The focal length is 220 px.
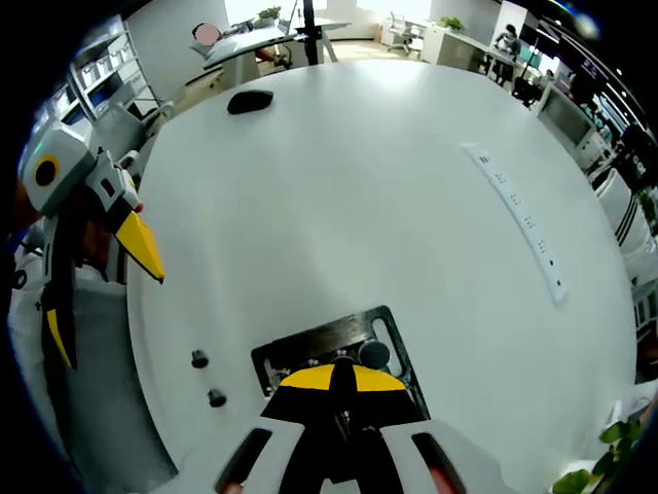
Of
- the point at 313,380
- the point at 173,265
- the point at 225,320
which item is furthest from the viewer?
the point at 173,265

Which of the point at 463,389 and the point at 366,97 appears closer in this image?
the point at 463,389

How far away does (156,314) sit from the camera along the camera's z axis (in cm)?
19.5

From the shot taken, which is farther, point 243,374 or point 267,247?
point 267,247

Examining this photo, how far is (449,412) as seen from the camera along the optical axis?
163mm

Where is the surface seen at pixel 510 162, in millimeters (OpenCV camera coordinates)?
(324, -192, 284)

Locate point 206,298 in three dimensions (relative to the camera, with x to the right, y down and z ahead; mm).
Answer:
(-144, 38, 203)

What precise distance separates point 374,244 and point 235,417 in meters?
0.233

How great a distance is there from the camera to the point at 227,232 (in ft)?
0.755

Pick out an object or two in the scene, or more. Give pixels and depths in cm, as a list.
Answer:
- small black vise [309, 351]: 14.7 cm
- dark stopper [372, 353]: 12.7 cm
- white power strip [524, 220]: 24.0 cm

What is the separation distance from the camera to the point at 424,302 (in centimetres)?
20.3

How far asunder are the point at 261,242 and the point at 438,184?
0.759 ft

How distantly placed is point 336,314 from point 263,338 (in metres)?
0.074

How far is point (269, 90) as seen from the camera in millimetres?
353

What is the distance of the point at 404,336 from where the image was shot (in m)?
0.193

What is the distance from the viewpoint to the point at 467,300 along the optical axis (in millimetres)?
203

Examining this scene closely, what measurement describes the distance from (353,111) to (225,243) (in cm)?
29.6

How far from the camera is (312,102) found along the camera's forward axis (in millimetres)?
323
